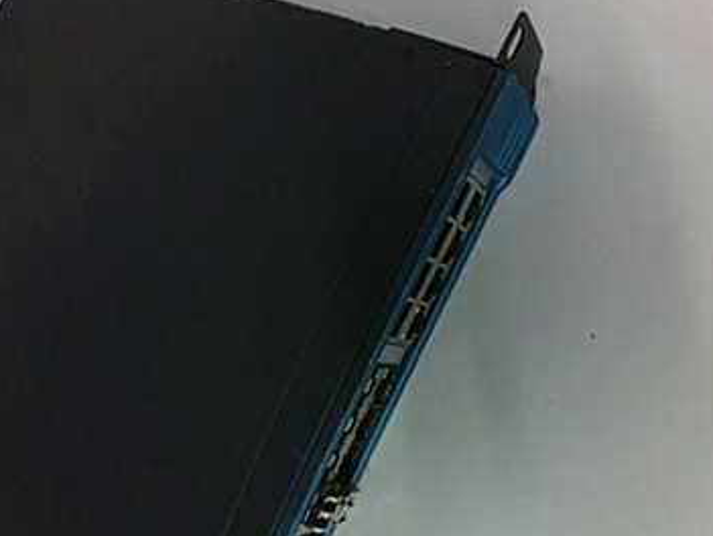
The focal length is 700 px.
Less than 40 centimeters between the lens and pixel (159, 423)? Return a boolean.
true
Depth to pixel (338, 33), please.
about 22.9 centimeters
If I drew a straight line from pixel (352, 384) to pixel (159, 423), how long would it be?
about 7.8 centimeters
